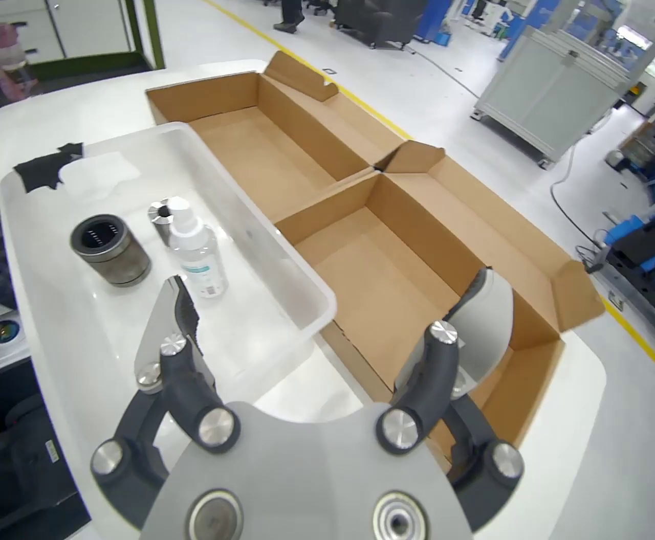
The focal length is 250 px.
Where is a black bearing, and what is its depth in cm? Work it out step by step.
Pixel: (109, 249)
Endpoints: (84, 220), (139, 282)
Size in pixels = √((139 − 84)² + (282 − 220)²) = 83 px
True size ≈ 8.2 cm
Depth = focal length × true size / size in pixels = 250 × 8.2 / 83 = 24.7 cm
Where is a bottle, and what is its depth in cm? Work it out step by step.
Pixel: (196, 254)
Endpoints: (175, 258), (215, 235)
Size in pixels = √((215 − 175)² + (258 − 235)²) = 46 px
True size ≈ 3.9 cm
Depth = focal length × true size / size in pixels = 250 × 3.9 / 46 = 21.2 cm
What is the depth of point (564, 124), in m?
1.721
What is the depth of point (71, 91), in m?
0.439
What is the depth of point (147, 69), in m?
0.826
